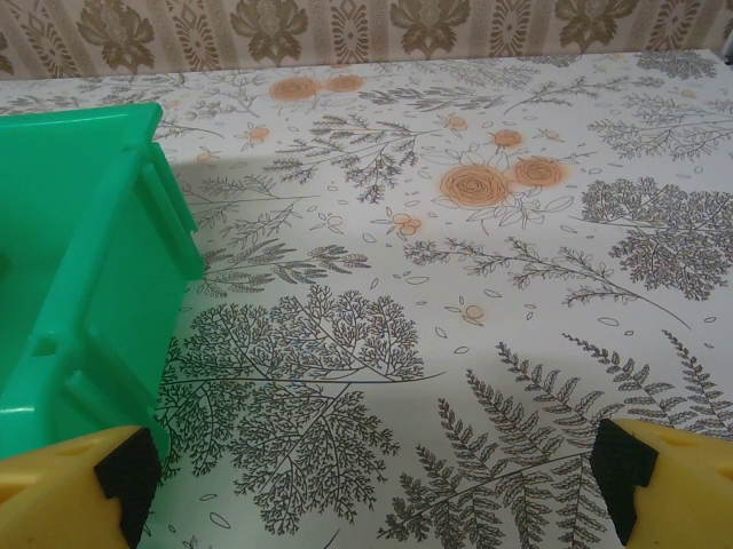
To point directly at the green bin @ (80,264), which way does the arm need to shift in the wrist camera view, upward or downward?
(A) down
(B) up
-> (B) up
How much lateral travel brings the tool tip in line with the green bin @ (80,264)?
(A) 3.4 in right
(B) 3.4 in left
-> (B) 3.4 in left
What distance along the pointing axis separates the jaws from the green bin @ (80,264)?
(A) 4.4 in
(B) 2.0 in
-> (B) 2.0 in
